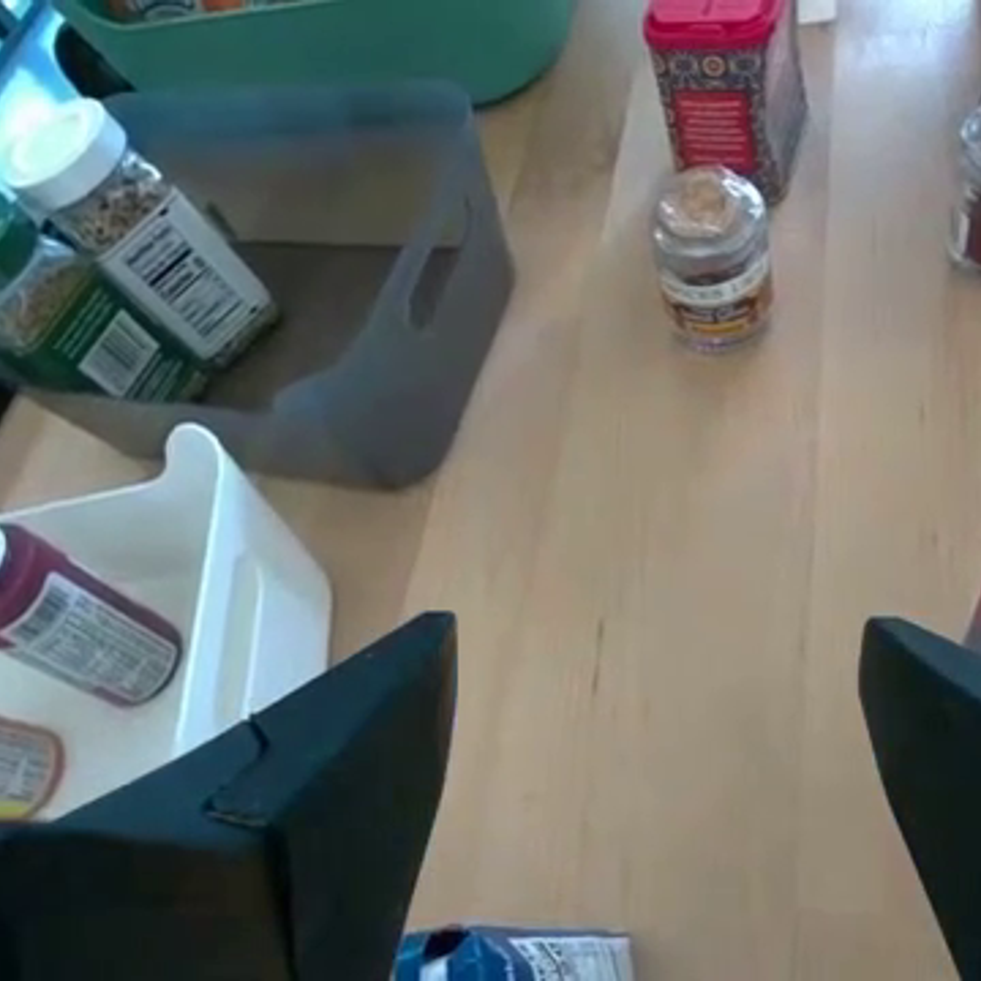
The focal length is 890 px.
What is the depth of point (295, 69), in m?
0.42
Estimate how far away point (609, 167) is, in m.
0.40
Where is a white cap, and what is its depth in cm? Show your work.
Pixel: (66, 151)
Edges: (21, 198), (105, 113)
Apparent span = √((105 − 21)² + (198 − 113)²) = 120 px
Actual span ≈ 4.3 cm
Depth = focal length × actual span / apparent span = 890 × 4.3 / 120 = 31.9 cm
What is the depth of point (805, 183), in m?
0.36
